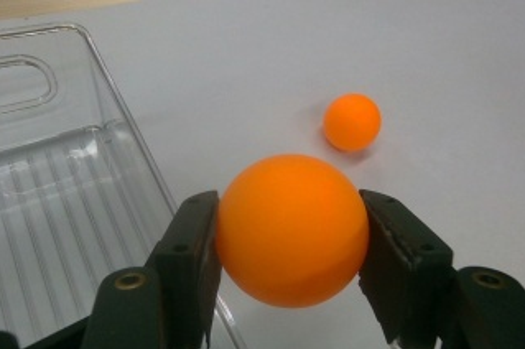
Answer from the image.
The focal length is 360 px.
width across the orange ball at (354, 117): 4 cm
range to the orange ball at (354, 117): 24 cm
